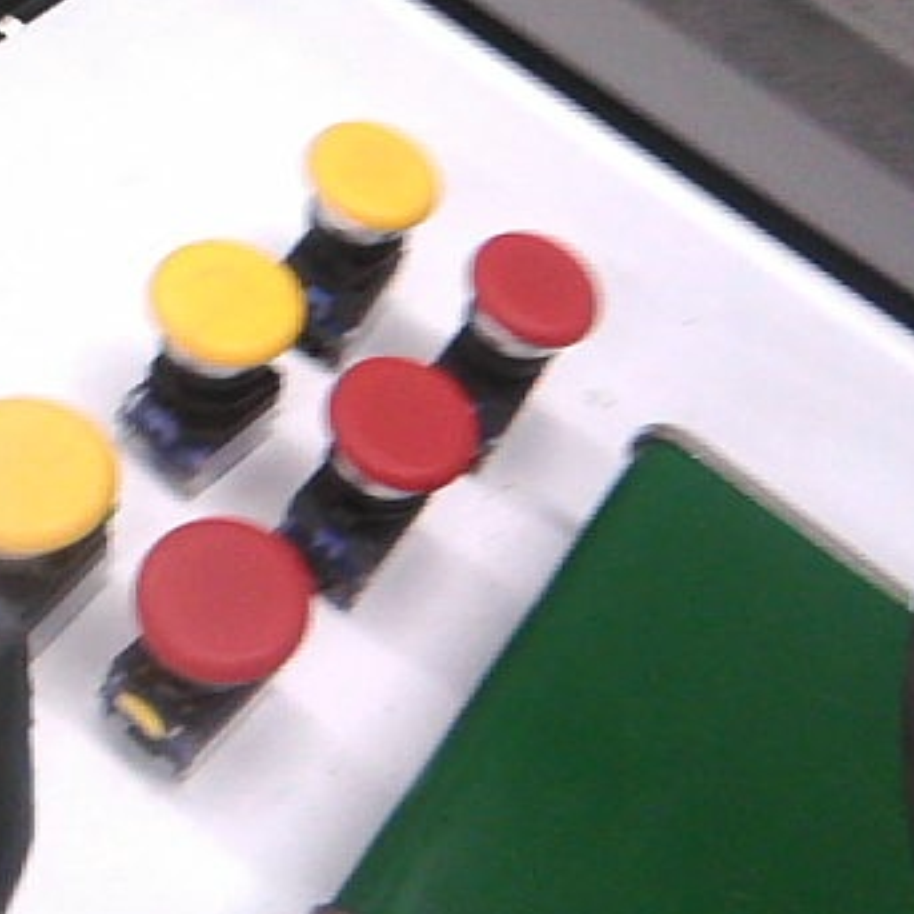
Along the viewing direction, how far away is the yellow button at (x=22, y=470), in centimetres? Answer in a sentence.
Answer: Looking through the camera, the yellow button at (x=22, y=470) is about 28.3cm away.
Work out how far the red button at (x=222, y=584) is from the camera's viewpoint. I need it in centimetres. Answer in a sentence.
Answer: The red button at (x=222, y=584) appears at a camera distance of 28.3cm.
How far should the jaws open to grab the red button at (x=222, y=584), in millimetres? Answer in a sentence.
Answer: The width across the red button at (x=222, y=584) works out to 37mm.
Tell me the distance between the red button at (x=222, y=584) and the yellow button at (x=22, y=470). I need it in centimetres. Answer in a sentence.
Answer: A straight line from the red button at (x=222, y=584) to the yellow button at (x=22, y=470) would be 4.9cm long.
